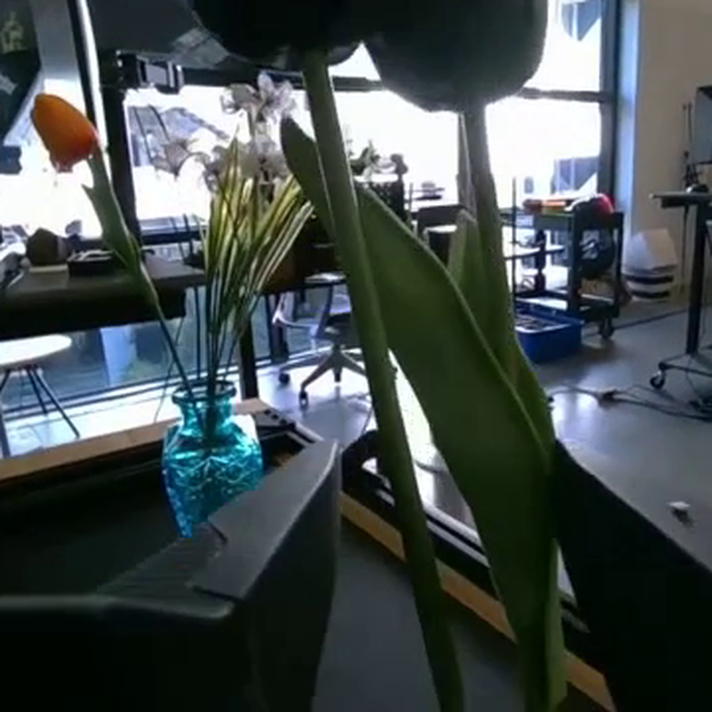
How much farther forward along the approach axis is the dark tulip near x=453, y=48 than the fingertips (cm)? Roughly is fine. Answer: Still 3 centimetres.
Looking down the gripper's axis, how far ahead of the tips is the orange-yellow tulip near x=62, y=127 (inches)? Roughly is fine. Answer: 13 inches from the fingertips.
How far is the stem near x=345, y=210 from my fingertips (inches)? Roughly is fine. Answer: Around 2 inches, I'd say.
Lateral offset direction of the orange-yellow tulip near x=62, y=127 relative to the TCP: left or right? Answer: Looks like left.
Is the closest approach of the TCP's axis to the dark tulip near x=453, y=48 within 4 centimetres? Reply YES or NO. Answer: NO
